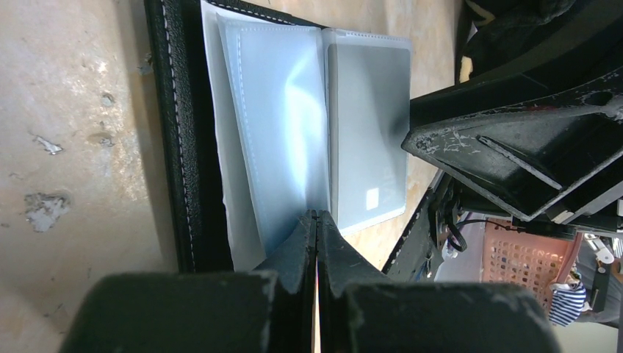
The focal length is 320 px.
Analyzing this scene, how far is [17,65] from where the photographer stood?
2.52 inches

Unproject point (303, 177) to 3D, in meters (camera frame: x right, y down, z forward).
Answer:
(-0.005, 0.000, 0.130)

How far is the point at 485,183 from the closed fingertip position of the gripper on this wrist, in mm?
92

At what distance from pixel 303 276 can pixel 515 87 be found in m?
0.16

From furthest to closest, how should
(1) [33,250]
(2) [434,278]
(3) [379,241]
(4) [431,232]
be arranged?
(2) [434,278] > (4) [431,232] > (3) [379,241] > (1) [33,250]

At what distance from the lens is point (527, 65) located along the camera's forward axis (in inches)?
6.37

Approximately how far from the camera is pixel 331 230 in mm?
115

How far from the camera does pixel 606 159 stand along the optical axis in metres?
0.14

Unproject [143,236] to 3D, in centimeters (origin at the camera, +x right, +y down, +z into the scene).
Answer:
(-4.9, 1.7, 9.0)

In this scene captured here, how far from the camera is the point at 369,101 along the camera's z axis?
0.496ft

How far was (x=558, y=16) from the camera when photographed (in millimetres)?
301

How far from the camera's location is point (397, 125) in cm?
16.9

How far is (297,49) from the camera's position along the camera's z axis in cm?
11.7

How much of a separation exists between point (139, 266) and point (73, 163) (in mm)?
33

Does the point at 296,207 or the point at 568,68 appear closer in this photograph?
the point at 296,207

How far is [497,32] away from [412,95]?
0.15 meters

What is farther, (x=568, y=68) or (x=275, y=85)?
(x=568, y=68)

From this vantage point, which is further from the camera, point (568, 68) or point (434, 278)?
point (434, 278)

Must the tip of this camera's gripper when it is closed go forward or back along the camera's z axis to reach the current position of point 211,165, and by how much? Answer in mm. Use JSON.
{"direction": "back", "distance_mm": 48}

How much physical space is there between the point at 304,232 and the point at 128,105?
66 millimetres

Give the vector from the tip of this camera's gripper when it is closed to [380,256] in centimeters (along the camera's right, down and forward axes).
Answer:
(4.8, 4.2, 9.3)

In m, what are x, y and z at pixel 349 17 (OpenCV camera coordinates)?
(0.017, -0.084, 0.166)

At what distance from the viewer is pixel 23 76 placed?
0.07 meters

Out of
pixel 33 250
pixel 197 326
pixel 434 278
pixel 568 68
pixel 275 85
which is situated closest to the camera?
pixel 197 326

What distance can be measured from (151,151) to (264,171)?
0.122ft

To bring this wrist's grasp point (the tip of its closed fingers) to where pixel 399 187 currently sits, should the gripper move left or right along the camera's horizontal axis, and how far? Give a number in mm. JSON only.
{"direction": "right", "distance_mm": 48}

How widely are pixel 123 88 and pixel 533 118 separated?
0.16 metres
